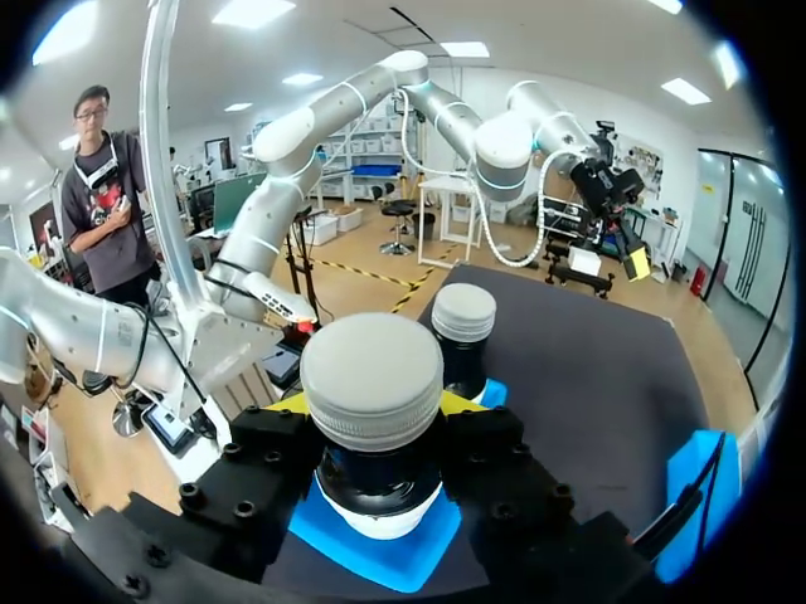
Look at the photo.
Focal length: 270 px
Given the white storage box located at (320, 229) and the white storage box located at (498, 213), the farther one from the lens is the white storage box located at (498, 213).
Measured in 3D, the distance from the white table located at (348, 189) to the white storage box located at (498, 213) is 88.6 inches.
